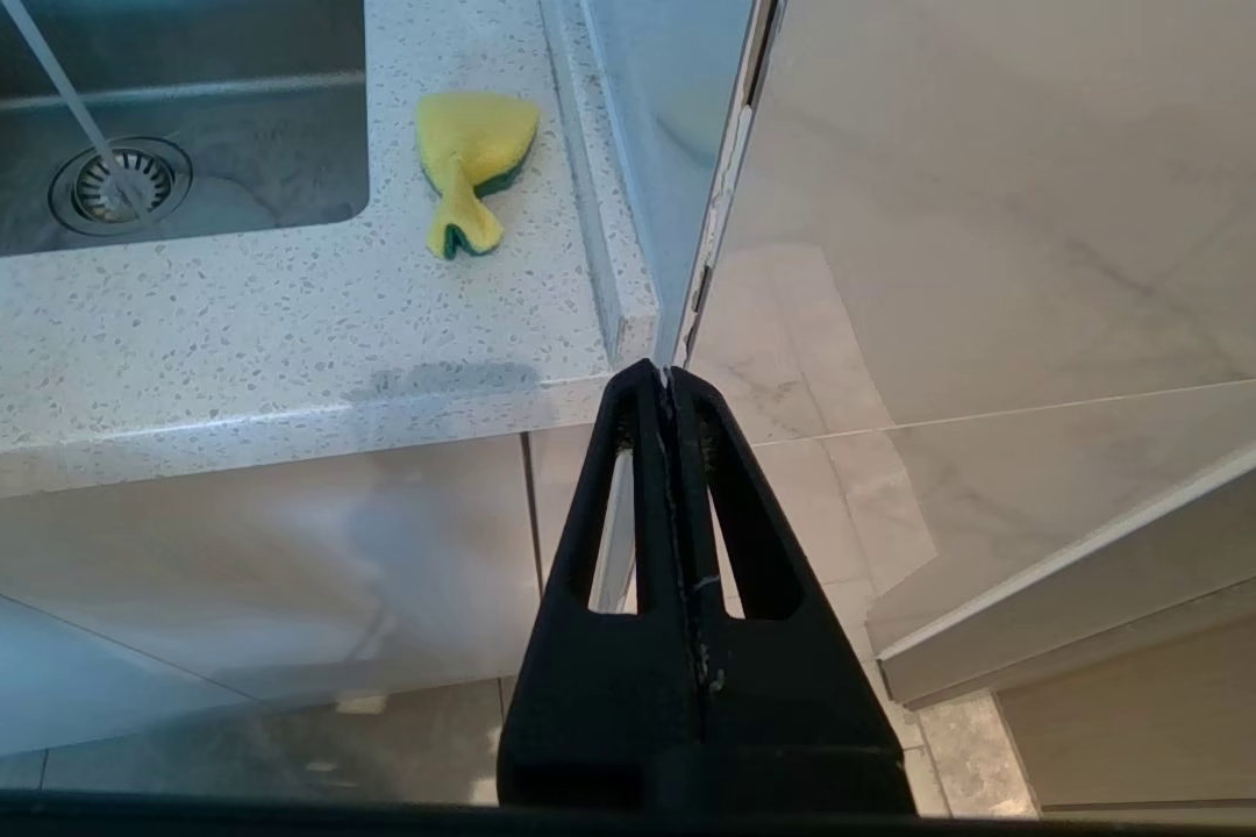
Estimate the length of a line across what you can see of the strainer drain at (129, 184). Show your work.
Actual span ≈ 11.4 cm
Edge pixels: (49, 197), (189, 176)
Span in the image = √((189 − 49)² + (197 − 176)²) = 142 px
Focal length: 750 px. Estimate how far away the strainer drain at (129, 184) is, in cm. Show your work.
Distance = focal length × actual span ÷ span in the image = 750 × 11.4 ÷ 142 = 60.2 cm
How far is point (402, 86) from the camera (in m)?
0.39
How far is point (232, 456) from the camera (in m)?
0.32
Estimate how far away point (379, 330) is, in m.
0.33
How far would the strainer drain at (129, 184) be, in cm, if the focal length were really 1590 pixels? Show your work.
Distance = focal length × actual span ÷ span in the image = 1590 × 11.4 ÷ 142 = 127.6 cm
